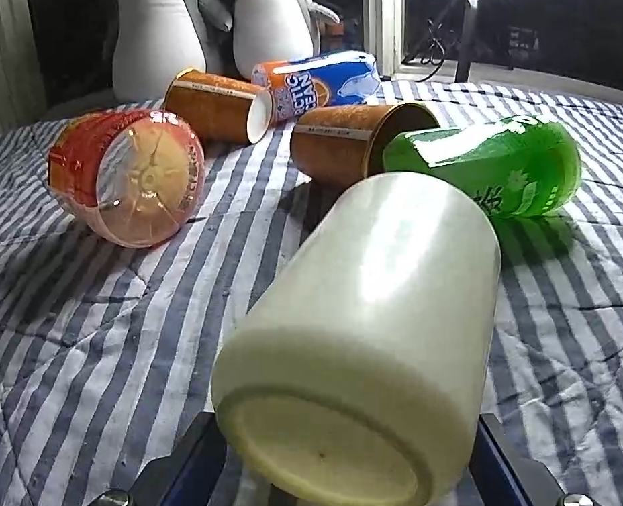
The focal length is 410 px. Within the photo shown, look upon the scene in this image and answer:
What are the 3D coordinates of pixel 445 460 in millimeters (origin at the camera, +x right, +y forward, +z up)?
(29, 79, -45)

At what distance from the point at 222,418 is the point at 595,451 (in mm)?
143

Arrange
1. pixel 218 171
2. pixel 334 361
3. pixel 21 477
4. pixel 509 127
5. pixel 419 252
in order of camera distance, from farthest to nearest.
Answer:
pixel 218 171
pixel 509 127
pixel 21 477
pixel 419 252
pixel 334 361

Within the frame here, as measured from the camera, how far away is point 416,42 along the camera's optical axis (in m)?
0.61

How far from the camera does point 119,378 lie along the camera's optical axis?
0.573ft

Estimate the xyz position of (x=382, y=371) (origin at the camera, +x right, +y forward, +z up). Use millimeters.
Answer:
(14, 78, -23)

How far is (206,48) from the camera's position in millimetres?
566

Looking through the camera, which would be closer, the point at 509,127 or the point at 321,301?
the point at 321,301

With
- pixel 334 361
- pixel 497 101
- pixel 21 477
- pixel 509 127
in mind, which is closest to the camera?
pixel 334 361

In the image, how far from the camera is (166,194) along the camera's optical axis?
253 millimetres

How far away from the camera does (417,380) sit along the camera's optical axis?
0.254ft

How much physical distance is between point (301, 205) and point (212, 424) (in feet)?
0.64

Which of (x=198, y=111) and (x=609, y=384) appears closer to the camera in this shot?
(x=609, y=384)

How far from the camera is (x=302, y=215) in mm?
271

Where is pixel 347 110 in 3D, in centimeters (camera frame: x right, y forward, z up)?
(2.2, 25.8, 9.3)

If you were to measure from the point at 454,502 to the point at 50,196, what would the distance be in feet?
1.42

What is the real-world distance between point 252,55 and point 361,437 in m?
0.60

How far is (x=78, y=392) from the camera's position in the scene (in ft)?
0.55

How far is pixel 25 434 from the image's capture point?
0.489 feet

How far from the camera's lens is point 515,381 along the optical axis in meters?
0.16

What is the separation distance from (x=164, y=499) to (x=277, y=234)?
0.633 feet

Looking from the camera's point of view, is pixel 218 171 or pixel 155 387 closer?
pixel 155 387

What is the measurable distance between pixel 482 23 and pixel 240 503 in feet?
2.47
